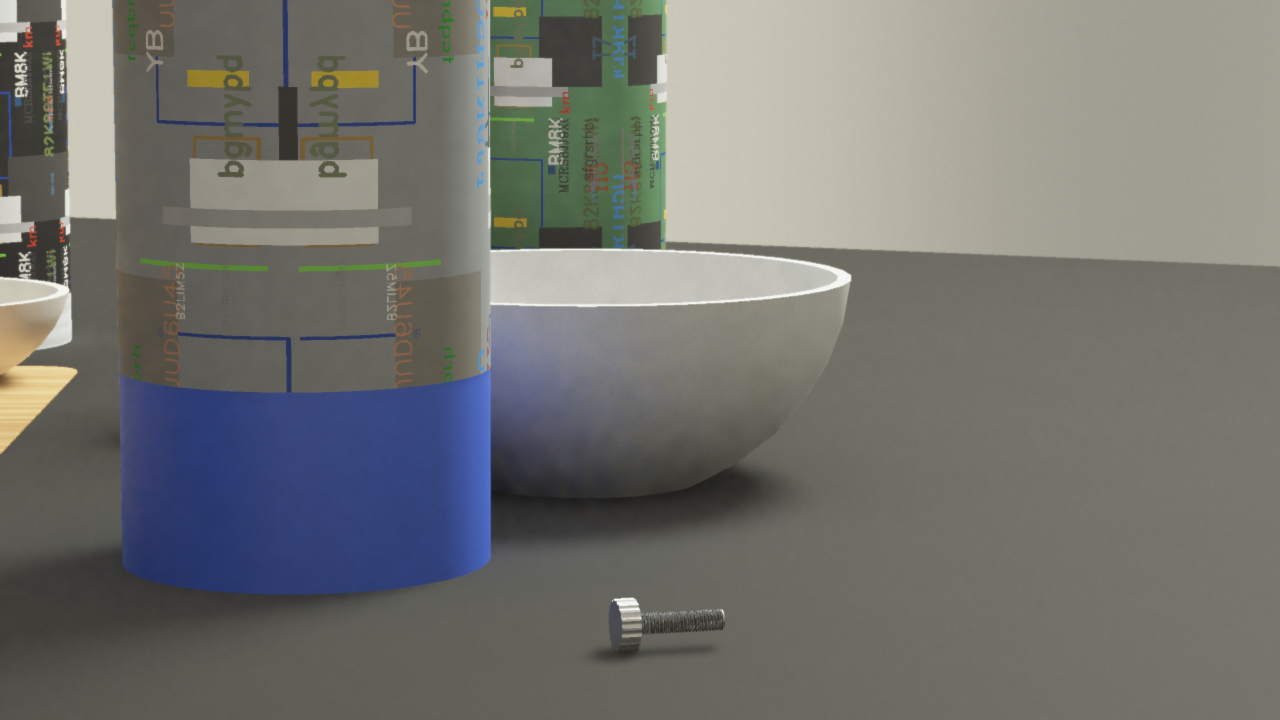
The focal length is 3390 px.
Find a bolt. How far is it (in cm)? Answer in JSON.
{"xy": [638, 625], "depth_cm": 61.0}
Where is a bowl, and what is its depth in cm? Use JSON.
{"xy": [647, 364], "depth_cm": 73.9}
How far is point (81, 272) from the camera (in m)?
1.25
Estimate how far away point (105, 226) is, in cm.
142.8
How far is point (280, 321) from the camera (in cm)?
65.7
